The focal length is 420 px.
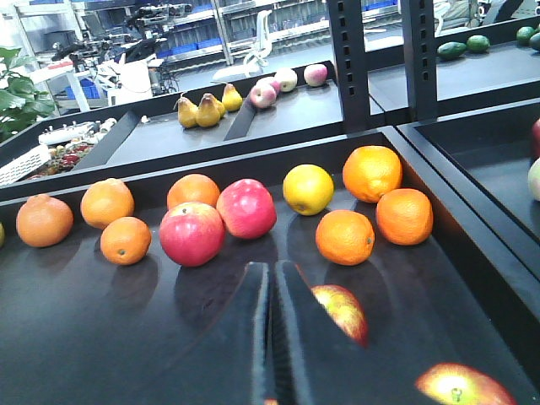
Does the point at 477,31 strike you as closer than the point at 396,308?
No

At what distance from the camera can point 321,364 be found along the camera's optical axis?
0.228 ft

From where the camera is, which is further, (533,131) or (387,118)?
(387,118)

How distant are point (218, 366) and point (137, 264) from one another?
649mm

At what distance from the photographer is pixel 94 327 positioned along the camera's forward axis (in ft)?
1.81

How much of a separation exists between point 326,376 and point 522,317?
0.37m

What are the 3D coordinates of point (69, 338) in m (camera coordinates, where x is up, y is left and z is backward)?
(-0.193, 0.257, -0.544)

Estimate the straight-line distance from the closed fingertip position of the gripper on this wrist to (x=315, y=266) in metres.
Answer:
0.46

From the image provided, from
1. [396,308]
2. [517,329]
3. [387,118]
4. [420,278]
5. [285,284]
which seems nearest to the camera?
[285,284]

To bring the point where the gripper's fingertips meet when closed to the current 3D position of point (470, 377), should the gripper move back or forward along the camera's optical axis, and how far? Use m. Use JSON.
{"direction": "forward", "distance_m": 0.173}

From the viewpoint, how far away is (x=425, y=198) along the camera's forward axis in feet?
1.80

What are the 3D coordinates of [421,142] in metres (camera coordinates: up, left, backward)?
(0.080, -0.257, -0.703)

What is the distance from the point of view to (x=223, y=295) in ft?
1.83

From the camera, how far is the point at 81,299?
621 mm

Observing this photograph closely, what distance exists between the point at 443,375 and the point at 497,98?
71.7 centimetres

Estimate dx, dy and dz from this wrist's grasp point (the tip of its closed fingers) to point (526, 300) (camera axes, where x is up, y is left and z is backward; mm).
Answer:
(-64, -217, -234)

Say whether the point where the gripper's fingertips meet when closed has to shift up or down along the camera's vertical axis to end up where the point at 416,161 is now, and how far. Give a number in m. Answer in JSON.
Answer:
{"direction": "up", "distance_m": 0.073}

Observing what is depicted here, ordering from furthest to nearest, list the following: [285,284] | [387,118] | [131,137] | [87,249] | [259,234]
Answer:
[131,137]
[387,118]
[87,249]
[259,234]
[285,284]

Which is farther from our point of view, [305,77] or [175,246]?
[305,77]

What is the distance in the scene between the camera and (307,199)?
0.66 m

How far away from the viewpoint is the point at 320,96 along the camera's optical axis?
4.455 feet

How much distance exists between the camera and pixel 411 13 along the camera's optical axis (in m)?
0.72

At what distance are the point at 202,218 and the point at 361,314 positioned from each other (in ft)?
0.95

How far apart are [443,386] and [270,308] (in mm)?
241

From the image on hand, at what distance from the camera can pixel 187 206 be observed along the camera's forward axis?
2.051 ft

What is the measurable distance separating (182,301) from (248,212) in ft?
0.51

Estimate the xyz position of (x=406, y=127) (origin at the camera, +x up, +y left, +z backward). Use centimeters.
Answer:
(11.5, -25.5, -77.4)
